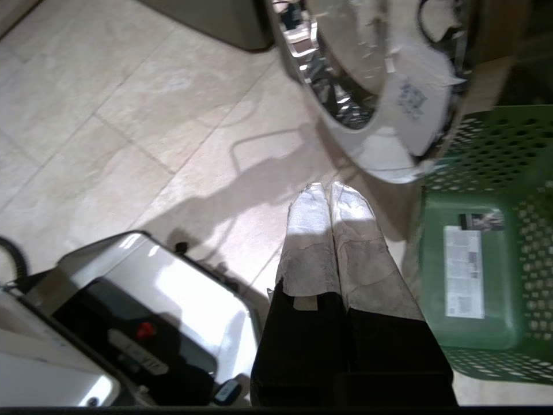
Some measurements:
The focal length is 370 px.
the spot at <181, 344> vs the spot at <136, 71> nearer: the spot at <181, 344>
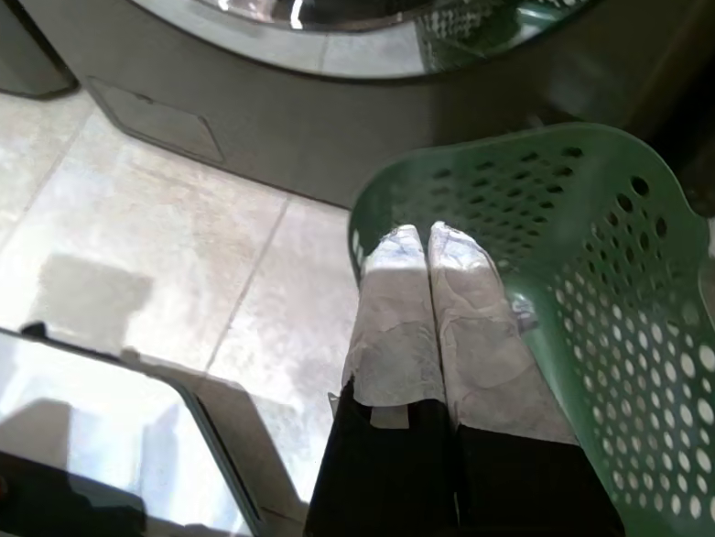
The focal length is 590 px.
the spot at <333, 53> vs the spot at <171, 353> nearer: the spot at <333, 53>
